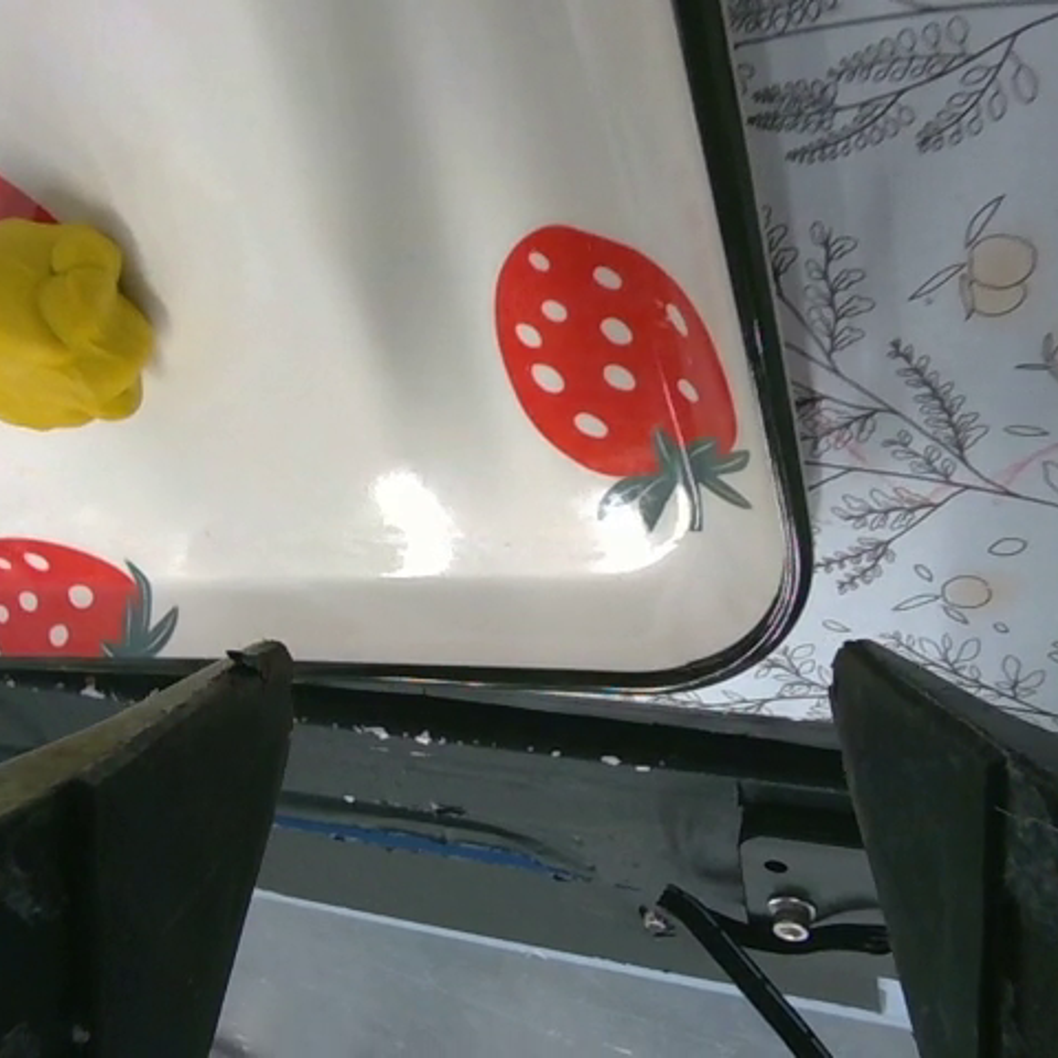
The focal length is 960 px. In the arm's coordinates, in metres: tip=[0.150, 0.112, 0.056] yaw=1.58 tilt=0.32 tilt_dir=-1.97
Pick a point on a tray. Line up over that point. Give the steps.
Tray: pixel (437, 479)
Where the gripper would land: (639, 461)
Gap right in the picture: about -0.044 m
Gap up in the picture: about -0.016 m
Picture right, in the arm's axes = (cos(yaw), sin(yaw)) = (cos(1.58), sin(1.58)) = (-0.009, 1.000)
Picture up, in the arm's axes = (-sin(yaw), cos(yaw)) = (-1.000, -0.009)
Move = gap right * picture right + gap up * picture up = -0.044 * (-0.009, 1.000) + (-0.016) * (-1.000, -0.009) = (0.016, -0.044) m
Target = tip + move = (0.150, 0.112) + (0.016, -0.044) = (0.166, 0.068) m
Distance to move = sqrt(0.016^2 + (-0.044)^2) = 0.047 m
Lined up to begin with (within 0.02 m)? 0.047 >= 0.02, so no
